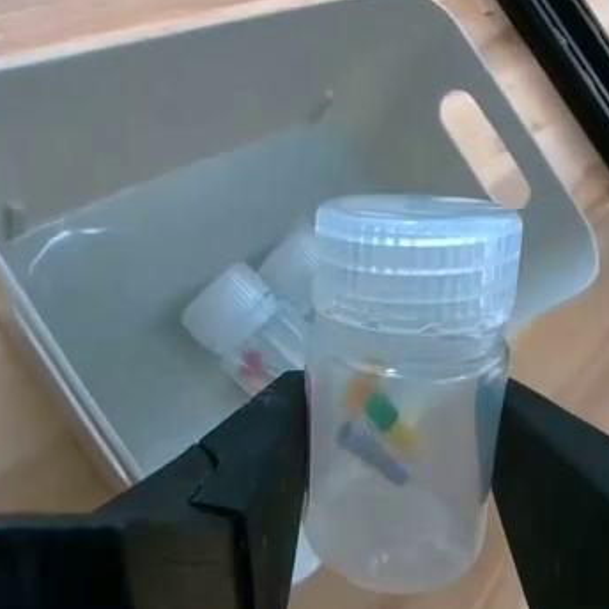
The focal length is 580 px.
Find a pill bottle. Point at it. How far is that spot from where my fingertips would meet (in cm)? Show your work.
Where the fingertips would meet: pixel (404, 406), depth ≈ 11.0 cm
Pill bottle: pixel (420, 250), depth ≈ 8.7 cm
Ahead = object depth − fingertip depth = 8.7 − 11.0 = -2.3 cm
Right of the fingertips ≈ 0.0 cm
Down from the fingertips ≈ -2.7 cm
Straight-line distance = √(ahead² + right² + down²) = √((-2.3)² + 0.0² + (-2.7)²) = 3.5 cm
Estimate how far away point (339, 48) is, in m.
0.229
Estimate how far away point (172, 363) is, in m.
0.213
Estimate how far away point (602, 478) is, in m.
0.066
